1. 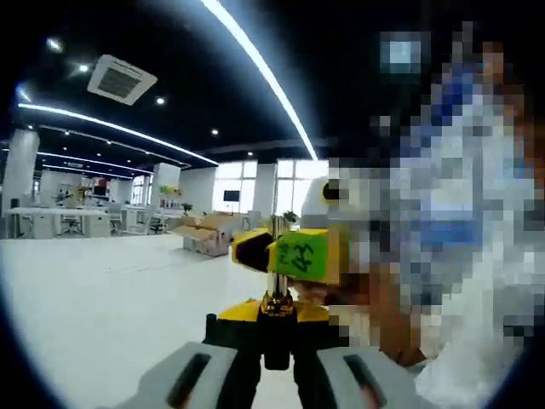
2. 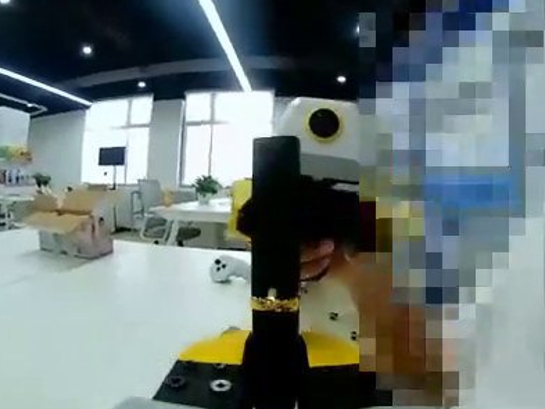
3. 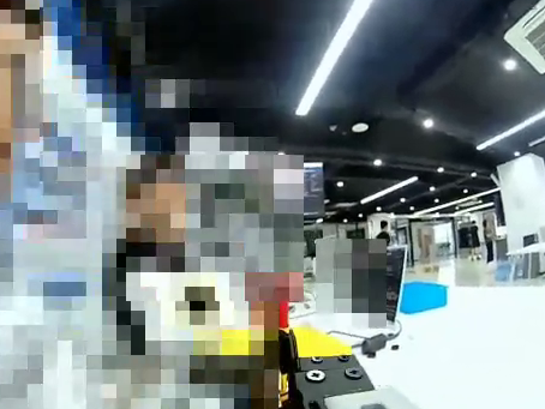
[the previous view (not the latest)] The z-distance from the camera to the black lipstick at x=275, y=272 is 9.5 centimeters.
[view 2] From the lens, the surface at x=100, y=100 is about 503.1 centimeters away.
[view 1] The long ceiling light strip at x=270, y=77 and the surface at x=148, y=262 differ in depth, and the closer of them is the surface at x=148, y=262.
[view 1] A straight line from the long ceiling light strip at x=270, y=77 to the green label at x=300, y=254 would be 233.2 centimeters long.
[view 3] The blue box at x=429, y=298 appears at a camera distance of 83.4 centimeters.
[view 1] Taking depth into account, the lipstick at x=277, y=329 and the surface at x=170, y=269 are 61.8 centimeters apart.
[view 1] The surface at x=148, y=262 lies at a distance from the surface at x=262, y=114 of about 340.9 centimeters.
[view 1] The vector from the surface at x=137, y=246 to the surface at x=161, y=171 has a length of 458.9 centimeters.
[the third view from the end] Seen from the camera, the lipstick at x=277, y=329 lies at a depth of 8.2 centimeters.
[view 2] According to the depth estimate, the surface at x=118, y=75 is 413.9 centimeters from the camera.
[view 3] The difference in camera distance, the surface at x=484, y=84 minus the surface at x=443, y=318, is 170.6 centimeters.
